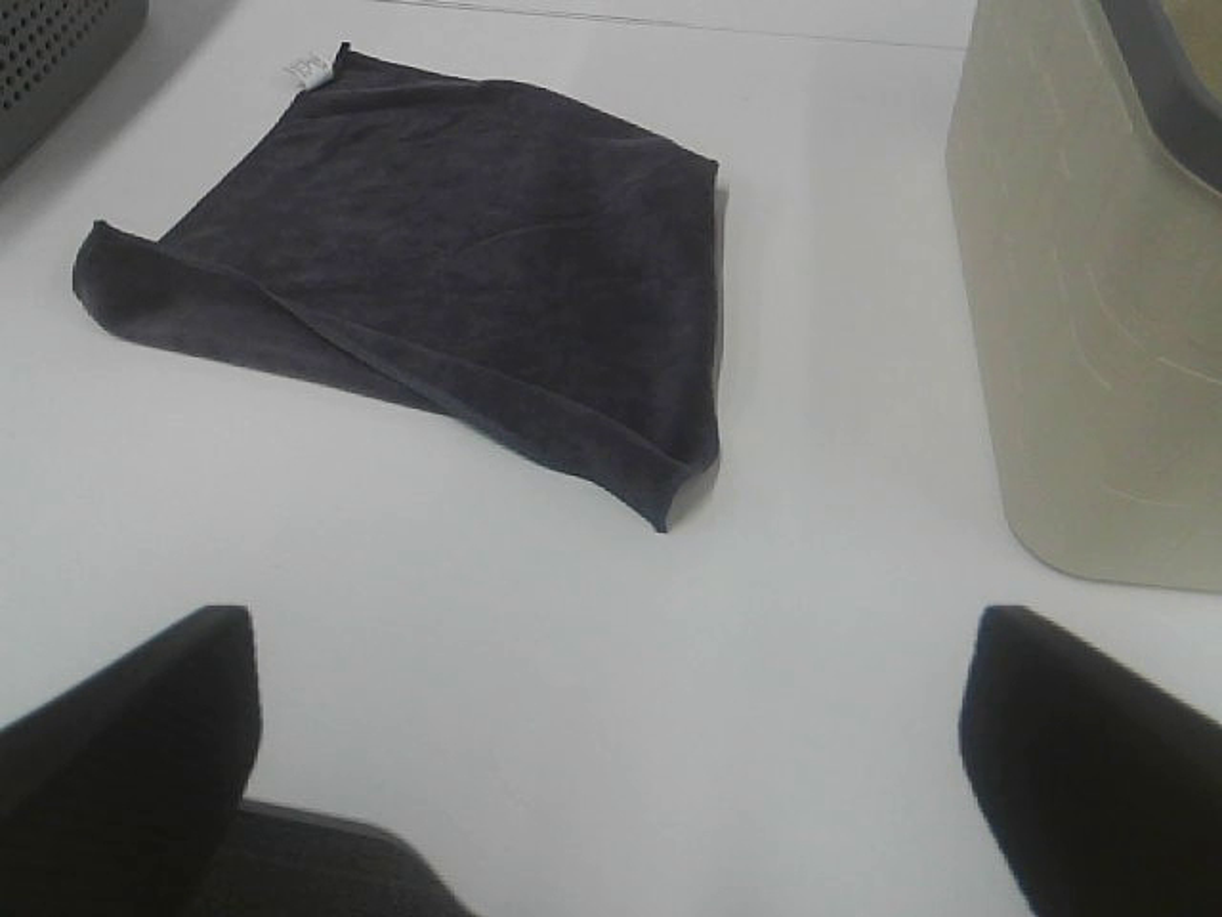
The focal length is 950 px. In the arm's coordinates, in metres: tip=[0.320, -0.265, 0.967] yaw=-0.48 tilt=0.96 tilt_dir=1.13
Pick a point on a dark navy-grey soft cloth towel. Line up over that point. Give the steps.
Dark navy-grey soft cloth towel: pixel (482, 253)
Where the gripper would land: below the image
Error right in the image ≈ -0.076 m
Error up in the image ≈ 0.330 m
Image right, in the arm's axes = (cos(yaw), sin(yaw)) = (cos(-0.48), sin(-0.48)) = (0.887, -0.462)
Image up, in the arm's axes = (-sin(yaw), cos(yaw)) = (0.462, 0.887)
Move = error right * image right + error up * image up = -0.076 * (0.887, -0.462) + 0.330 * (0.462, 0.887) = (0.085, 0.328) m
New position = tip + move = (0.320, -0.265) + (0.085, 0.328) = (0.405, 0.063) m
Distance to move = sqrt(0.085^2 + 0.328^2) = 0.339 m
Lined up before moving (within 0.02 m)? 0.339 >= 0.02, so no
